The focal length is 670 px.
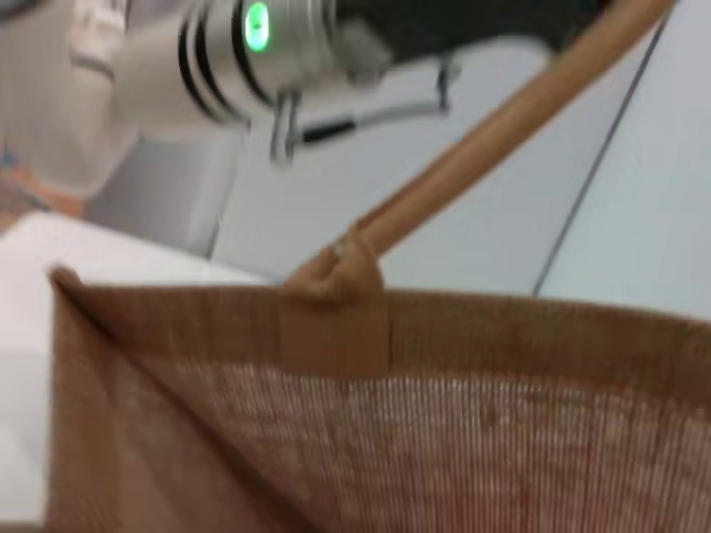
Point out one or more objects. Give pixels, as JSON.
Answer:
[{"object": "raised handle", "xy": [490, 133]}]

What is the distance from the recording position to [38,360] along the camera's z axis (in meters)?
0.428

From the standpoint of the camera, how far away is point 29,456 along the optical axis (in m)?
0.350
